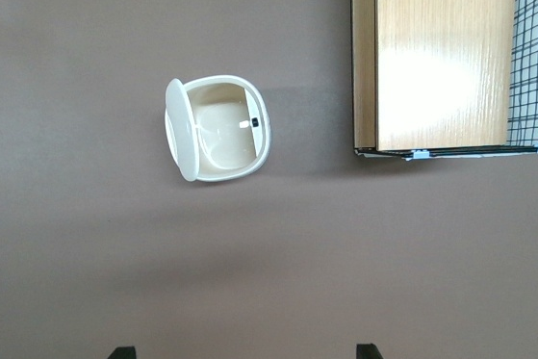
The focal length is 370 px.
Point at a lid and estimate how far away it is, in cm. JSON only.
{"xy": [183, 148], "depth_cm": 45.4}
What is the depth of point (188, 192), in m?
0.626
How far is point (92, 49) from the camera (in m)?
0.589
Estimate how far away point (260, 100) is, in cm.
46.8
